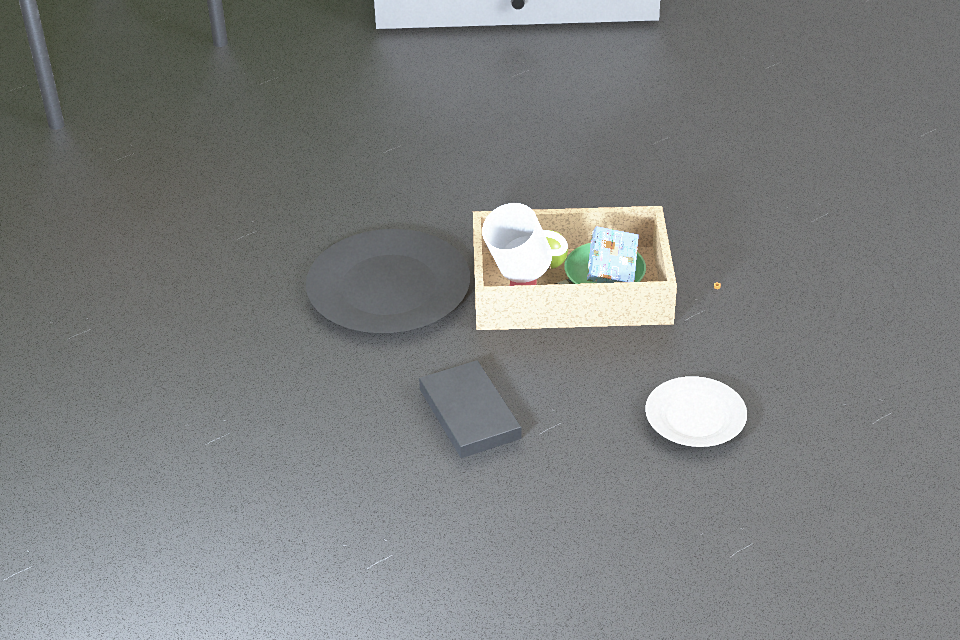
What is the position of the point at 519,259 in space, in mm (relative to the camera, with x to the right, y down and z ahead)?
(59, -90, 2341)

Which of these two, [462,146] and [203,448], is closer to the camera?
[203,448]

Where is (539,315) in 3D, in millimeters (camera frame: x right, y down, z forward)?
(90, -7, 2373)

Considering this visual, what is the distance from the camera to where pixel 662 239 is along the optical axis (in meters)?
2.428

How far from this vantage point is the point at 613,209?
2.488 metres

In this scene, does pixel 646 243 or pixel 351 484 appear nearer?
pixel 351 484

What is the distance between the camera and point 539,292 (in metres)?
2.344

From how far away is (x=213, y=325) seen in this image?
241.0cm

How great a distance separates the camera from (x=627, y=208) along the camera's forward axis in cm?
249.0

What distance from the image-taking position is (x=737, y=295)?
2.439 meters

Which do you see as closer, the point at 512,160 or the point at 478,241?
the point at 478,241

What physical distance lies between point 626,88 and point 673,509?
1.039m

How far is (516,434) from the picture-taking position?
7.221ft

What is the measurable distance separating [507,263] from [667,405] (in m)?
0.324

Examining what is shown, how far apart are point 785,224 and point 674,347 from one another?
36.3 centimetres

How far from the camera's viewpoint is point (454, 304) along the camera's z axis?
241.4cm

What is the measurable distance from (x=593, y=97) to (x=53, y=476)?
1.228 meters
